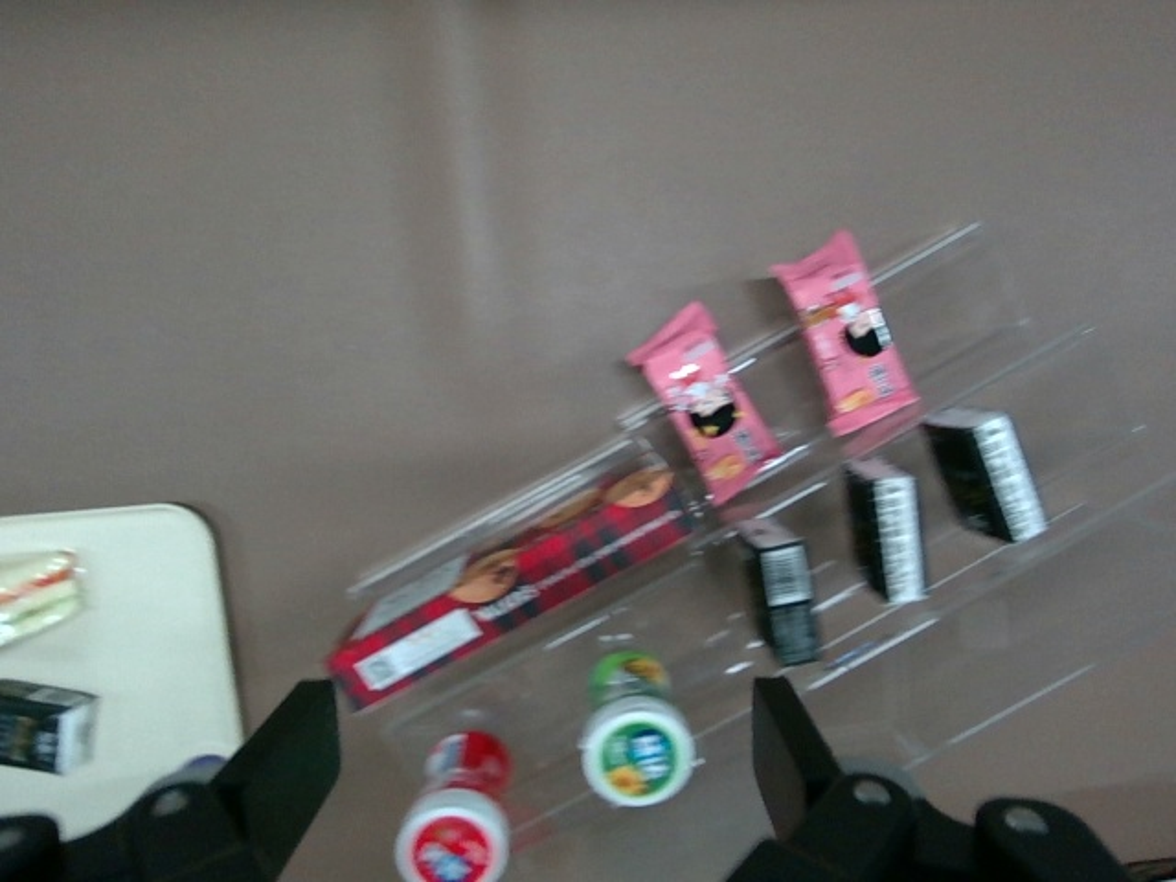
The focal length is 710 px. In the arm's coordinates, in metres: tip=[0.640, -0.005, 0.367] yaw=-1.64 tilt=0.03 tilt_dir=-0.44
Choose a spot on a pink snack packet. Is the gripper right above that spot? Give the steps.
Pink snack packet: at (721, 427)
Where the gripper would land: (579, 466)
Gap right in the picture ≈ 0.094 m
Gap up in the picture ≈ 0.031 m
Picture right, in the arm's axes = (cos(yaw), sin(yaw)) = (cos(-1.64), sin(-1.64)) = (-0.069, -0.998)
Picture up, in the arm's axes = (-sin(yaw), cos(yaw)) = (0.998, -0.069)
Move = gap right * picture right + gap up * picture up = 0.094 * (-0.069, -0.998) + 0.031 * (0.998, -0.069) = (0.024, -0.096) m
Goal = tip + move = (0.640, -0.005) + (0.024, -0.096) = (0.664, -0.101) m
Distance to move = sqrt(0.024^2 + (-0.096)^2) = 0.099 m
Lined up (within 0.02 m)? 0.099 >= 0.02, so no
